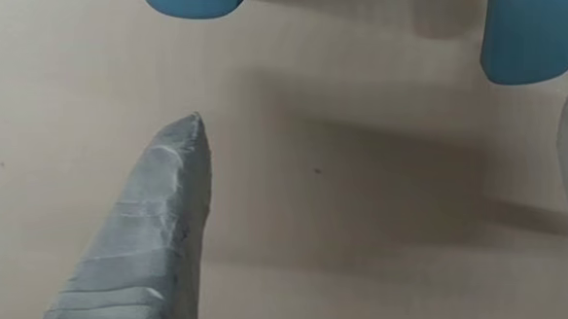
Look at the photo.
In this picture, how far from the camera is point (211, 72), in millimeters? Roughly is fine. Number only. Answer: 193
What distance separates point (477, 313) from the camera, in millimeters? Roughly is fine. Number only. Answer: 231
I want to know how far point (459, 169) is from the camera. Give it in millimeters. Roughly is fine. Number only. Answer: 203
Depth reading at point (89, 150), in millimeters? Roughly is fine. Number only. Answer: 209
